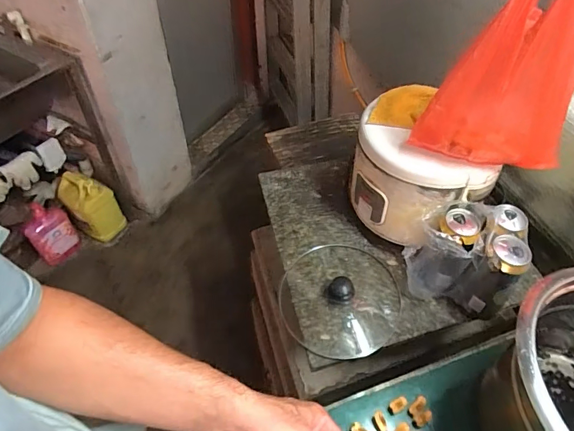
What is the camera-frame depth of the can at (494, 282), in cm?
64.1
